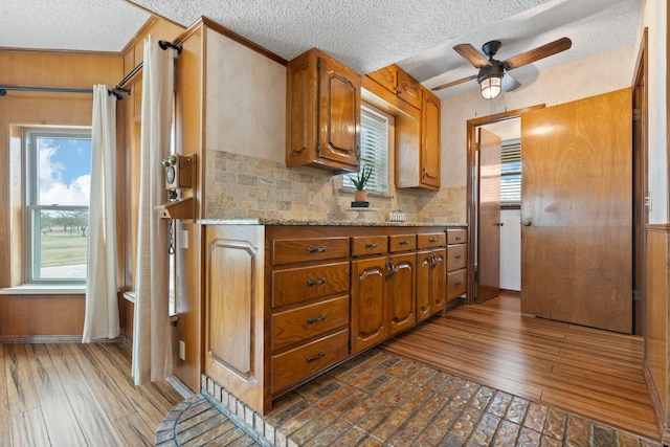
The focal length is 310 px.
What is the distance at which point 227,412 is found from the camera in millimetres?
1598

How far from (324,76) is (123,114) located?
6.32 ft

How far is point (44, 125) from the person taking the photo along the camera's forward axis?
2.72 meters

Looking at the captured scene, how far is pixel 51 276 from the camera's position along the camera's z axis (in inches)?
113

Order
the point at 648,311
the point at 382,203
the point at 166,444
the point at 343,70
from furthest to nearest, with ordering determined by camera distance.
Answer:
the point at 382,203
the point at 343,70
the point at 648,311
the point at 166,444

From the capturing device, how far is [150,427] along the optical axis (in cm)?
155

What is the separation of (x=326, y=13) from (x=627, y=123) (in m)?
2.66

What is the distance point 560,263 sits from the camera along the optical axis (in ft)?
9.56

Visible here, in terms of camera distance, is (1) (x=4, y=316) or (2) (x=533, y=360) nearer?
(2) (x=533, y=360)

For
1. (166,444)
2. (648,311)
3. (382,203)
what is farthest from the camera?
(382,203)

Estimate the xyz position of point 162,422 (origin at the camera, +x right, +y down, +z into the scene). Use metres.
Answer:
(-0.87, 1.00, 1.54)

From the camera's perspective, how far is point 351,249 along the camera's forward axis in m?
1.89

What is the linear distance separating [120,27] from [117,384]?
2.65 metres

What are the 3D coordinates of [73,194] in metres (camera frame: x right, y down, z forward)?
(-2.48, -0.28, 2.91)

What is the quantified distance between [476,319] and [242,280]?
239 cm

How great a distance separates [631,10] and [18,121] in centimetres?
505

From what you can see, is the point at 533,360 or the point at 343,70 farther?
the point at 343,70

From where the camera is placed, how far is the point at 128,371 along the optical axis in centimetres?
217

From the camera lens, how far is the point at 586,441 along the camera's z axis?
4.25 ft

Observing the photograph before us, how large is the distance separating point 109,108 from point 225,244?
201 centimetres

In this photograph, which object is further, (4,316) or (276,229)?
(4,316)

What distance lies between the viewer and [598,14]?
2.34m

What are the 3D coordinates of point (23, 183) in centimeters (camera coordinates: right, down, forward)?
(-281, -36, 277)
